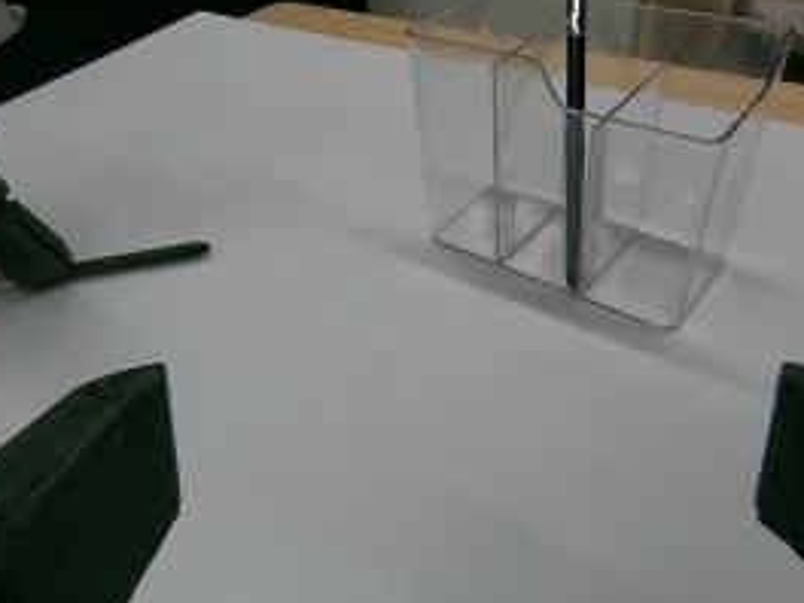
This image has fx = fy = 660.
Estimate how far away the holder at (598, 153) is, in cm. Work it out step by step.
True span: about 13.3 cm
Edge pixels: (415, 83), (743, 185)
Apparent span = sqrt((743 - 415)^2 + (185 - 83)^2) = 343 px
Distance from the camera = focal length * true span / apparent span = 660 * 13.3 / 343 = 25.6 cm
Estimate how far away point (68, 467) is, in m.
0.067
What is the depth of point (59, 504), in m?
0.065
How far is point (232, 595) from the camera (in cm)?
21.1
